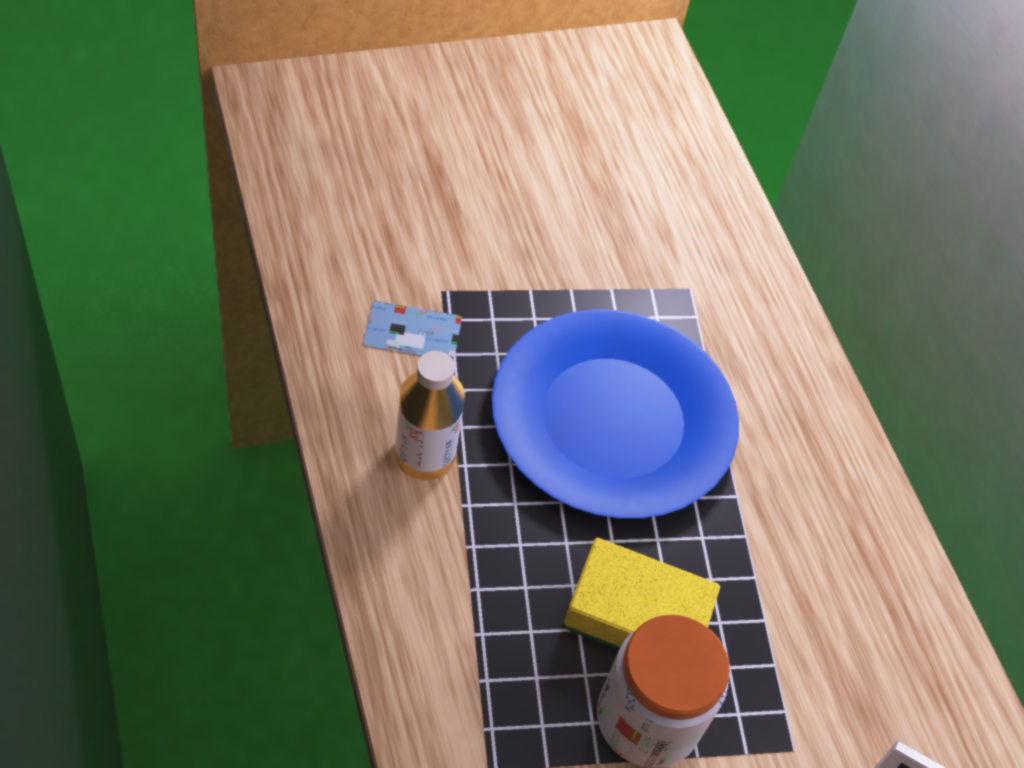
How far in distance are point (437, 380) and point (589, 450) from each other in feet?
0.652

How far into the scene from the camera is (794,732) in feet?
3.720

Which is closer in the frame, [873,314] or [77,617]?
[77,617]

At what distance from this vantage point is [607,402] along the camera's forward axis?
129.3 centimetres

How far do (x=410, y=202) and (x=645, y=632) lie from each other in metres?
0.559

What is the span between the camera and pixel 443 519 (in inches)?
47.55

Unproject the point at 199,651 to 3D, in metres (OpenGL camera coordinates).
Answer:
(-0.431, -0.369, -1.921)

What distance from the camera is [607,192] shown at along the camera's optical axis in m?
1.451

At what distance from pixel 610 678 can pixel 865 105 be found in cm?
95.2

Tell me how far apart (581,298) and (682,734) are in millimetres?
478

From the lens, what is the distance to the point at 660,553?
1.213 meters

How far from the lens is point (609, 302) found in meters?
1.367

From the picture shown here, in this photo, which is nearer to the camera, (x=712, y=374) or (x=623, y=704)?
(x=623, y=704)

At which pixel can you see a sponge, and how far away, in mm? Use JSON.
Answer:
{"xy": [633, 594], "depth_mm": 1144}

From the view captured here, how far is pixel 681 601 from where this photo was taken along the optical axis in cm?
114.5

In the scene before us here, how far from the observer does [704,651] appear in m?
1.042

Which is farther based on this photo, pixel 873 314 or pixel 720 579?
pixel 873 314

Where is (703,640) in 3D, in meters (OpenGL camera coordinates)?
(0.144, -0.193, -1.047)

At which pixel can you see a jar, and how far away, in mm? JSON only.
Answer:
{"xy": [663, 690], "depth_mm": 1020}
